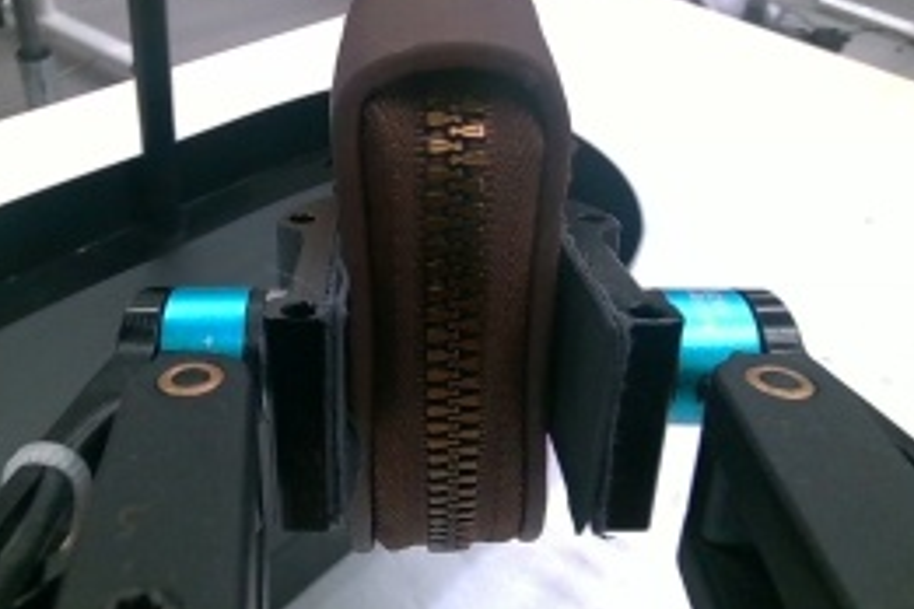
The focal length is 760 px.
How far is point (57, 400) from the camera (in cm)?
22.7
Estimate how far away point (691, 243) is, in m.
0.311
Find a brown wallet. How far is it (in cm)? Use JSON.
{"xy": [446, 271], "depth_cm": 8.9}
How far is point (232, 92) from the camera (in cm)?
39.1
